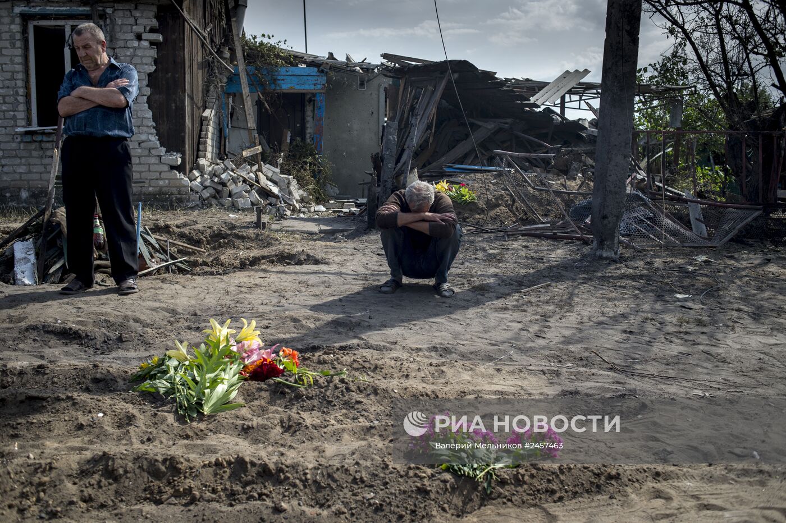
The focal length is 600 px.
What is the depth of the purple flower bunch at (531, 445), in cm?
279.7
